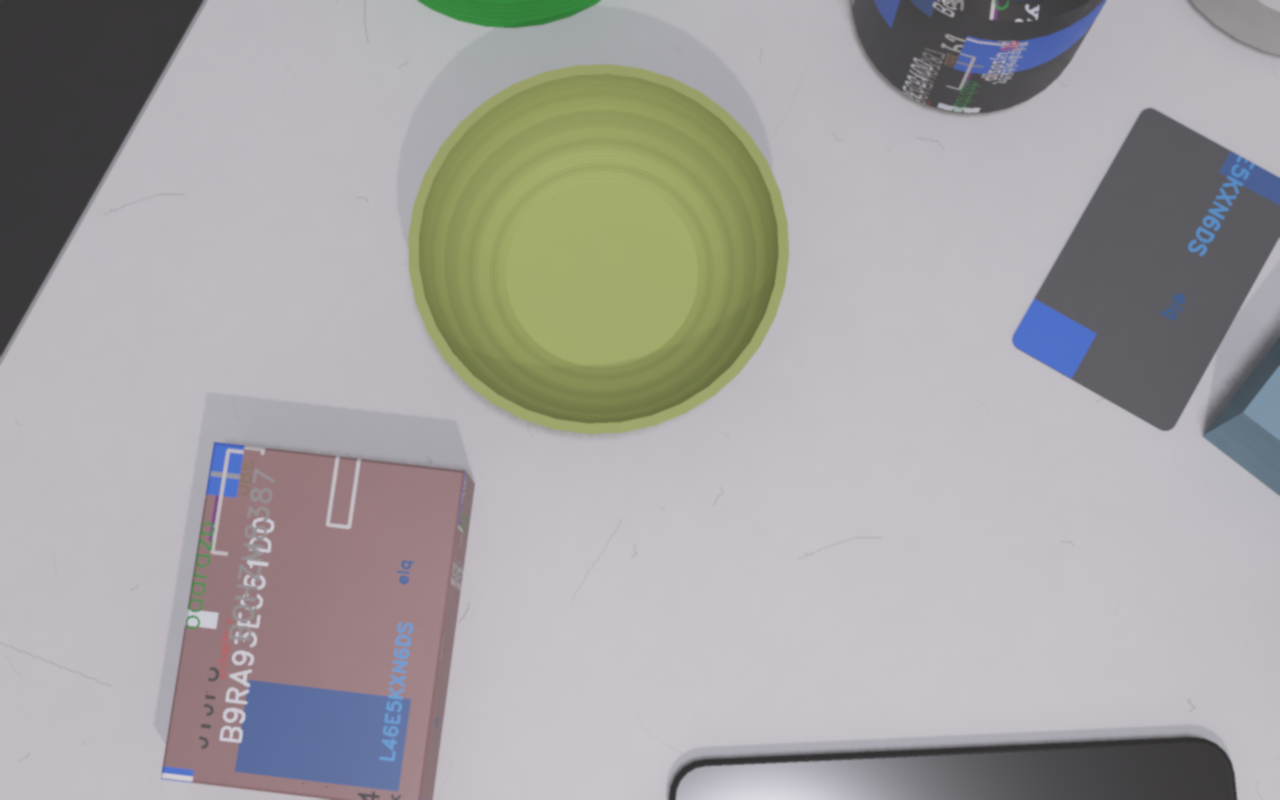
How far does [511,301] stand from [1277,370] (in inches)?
8.60

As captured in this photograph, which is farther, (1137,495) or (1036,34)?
(1137,495)

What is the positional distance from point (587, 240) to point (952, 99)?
0.12 m

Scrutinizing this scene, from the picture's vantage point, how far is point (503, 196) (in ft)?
1.87

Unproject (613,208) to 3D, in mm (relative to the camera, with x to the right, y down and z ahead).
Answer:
(-8, -57, 575)

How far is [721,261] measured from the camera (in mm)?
566

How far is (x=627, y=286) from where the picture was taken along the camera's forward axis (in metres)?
0.57

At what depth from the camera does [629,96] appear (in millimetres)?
558

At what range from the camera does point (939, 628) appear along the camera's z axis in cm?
55.5

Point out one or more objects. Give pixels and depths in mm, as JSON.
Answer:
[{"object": "box", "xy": [319, 626], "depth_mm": 529}, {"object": "bowl", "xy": [598, 249], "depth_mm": 572}]

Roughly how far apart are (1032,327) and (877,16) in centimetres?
10.3

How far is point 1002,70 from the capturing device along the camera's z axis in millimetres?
540

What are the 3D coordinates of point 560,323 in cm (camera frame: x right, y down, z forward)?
(-2.4, -2.3, 56.8)

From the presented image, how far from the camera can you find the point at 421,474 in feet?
1.76

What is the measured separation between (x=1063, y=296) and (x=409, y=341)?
195 mm

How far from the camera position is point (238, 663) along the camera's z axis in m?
0.53
